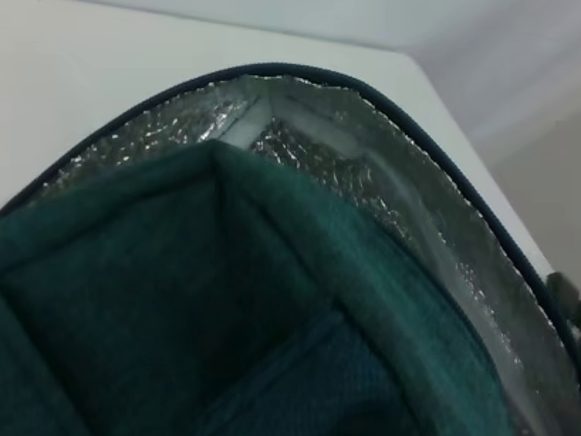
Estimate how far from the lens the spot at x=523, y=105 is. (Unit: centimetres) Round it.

~134 cm

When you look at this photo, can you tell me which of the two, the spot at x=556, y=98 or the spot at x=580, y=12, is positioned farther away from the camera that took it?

the spot at x=556, y=98

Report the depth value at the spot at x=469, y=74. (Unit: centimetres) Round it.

~107 cm

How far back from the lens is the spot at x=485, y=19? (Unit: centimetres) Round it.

~93 cm

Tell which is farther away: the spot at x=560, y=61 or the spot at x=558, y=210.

the spot at x=558, y=210

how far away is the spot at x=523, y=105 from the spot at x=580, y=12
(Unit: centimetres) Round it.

~30 cm

